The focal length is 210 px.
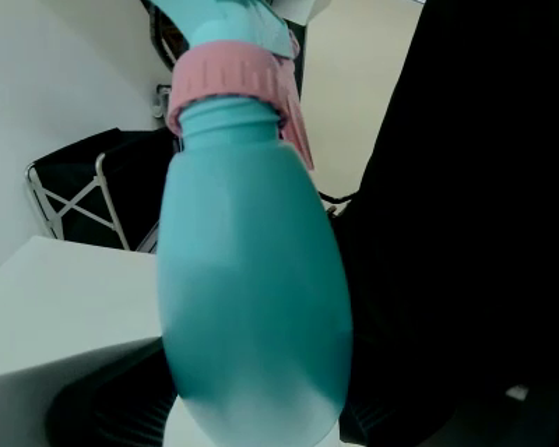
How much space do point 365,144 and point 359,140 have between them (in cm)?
5.0

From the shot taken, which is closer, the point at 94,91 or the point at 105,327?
the point at 105,327

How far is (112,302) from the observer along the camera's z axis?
0.691 feet

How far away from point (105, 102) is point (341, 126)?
1658 millimetres

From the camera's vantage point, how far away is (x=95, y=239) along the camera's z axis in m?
0.820

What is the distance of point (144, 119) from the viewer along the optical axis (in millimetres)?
1650

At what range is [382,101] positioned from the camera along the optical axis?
1198 millimetres

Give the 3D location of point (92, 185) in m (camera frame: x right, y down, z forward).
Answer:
(-0.778, -0.175, 0.696)

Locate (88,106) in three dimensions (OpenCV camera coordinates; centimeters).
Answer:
(-120.4, -78.1, 96.4)

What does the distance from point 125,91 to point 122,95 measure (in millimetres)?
53

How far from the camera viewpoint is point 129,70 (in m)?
1.275

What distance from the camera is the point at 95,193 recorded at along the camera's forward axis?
0.723 meters

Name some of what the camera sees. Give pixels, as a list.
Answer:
- pink collar [234,80]

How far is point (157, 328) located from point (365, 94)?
1.523 meters

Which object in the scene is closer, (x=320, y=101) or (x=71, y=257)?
(x=71, y=257)

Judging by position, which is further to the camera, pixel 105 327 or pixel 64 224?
pixel 64 224

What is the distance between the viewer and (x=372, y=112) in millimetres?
1249

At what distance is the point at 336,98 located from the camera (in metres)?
1.237
